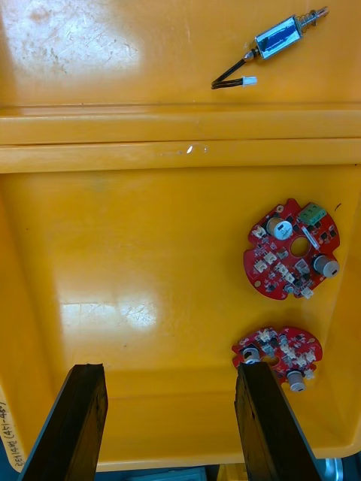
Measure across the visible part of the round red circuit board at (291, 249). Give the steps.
True size ≈ 8.6 cm
Edge pixels: (279, 299), (302, 208)
Size in pixels = √((302 − 279)² + (299 − 208)²) = 94 px
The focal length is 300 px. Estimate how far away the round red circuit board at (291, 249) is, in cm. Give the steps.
Distance from the camera = focal length × true size / size in pixels = 300 × 8.6 / 94 = 27.4 cm
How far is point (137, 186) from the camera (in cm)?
24.1
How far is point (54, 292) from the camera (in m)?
0.277
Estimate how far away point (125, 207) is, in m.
0.247
